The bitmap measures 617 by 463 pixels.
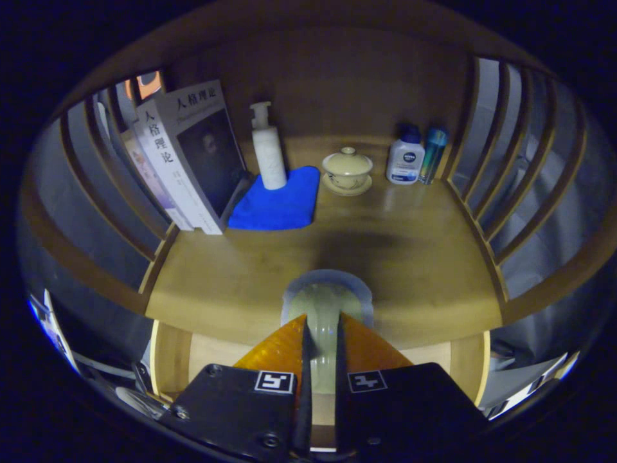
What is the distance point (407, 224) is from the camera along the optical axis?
29.9 centimetres

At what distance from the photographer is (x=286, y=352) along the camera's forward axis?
0.283 ft

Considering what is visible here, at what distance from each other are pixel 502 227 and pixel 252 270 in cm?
36.9

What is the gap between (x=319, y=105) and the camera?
27.7 centimetres

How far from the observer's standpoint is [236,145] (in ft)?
1.133

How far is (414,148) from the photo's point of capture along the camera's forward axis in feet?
0.943

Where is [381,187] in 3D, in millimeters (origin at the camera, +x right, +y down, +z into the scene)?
(136, -96, 366)

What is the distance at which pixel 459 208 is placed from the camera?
0.306 meters

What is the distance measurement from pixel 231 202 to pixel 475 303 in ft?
1.403

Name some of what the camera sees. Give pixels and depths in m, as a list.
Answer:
- light wooden drawer (211, 354): 0.283 m
- wooden countertop (423, 257): 0.256 m

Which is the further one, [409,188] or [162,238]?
[409,188]

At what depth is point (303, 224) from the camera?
0.310 m

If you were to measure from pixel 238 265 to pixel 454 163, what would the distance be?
0.432 metres

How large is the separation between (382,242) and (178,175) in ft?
0.986

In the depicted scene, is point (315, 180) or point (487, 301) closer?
point (487, 301)

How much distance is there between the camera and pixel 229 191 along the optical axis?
34.1cm

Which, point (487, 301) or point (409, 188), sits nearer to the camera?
point (487, 301)

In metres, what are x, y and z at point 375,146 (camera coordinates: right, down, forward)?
(0.120, -0.181, 0.336)
